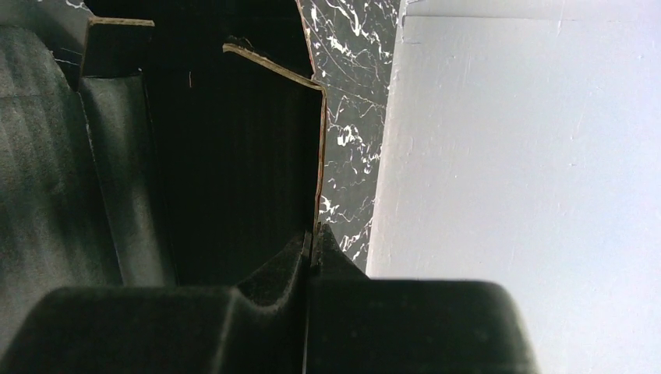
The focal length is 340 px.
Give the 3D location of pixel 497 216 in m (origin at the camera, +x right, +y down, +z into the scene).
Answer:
(0.272, 0.043, 0.549)

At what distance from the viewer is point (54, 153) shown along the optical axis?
0.12 m

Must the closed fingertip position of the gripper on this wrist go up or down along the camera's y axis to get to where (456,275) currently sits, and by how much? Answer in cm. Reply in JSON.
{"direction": "down", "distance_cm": 13.0}

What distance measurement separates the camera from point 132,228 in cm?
15.4

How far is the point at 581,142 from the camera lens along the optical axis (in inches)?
19.44

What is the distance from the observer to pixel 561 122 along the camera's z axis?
1.640 ft

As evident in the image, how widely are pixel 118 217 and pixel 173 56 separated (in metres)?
0.07

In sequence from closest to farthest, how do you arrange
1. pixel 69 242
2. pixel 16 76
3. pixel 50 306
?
1. pixel 50 306
2. pixel 16 76
3. pixel 69 242

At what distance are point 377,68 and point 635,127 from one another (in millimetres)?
370

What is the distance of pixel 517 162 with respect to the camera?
52.9 cm

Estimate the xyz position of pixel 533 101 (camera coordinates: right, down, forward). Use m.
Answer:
(0.308, -0.135, 0.511)

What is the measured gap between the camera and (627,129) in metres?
0.47

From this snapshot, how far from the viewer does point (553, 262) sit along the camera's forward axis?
52.7 cm

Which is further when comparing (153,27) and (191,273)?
(191,273)

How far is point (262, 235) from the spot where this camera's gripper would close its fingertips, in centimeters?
2.4

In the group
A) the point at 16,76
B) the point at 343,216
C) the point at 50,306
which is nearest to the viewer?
the point at 50,306

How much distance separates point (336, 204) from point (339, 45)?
187mm

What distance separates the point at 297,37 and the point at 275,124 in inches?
1.30

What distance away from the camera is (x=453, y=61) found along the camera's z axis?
1.793 feet

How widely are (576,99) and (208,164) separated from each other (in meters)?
0.55

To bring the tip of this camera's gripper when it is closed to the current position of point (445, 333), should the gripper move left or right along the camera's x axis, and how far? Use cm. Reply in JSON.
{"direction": "right", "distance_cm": 1.8}

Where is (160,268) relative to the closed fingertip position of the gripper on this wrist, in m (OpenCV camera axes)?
(-0.077, 0.021, 0.018)

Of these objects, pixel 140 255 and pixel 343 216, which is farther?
pixel 343 216

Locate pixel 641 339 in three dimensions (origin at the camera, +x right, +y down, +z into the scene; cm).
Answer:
(45.8, 22.0, 49.4)

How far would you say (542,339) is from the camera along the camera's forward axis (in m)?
0.55

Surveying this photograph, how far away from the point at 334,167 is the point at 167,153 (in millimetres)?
264

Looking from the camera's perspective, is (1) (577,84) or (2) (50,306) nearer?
(2) (50,306)
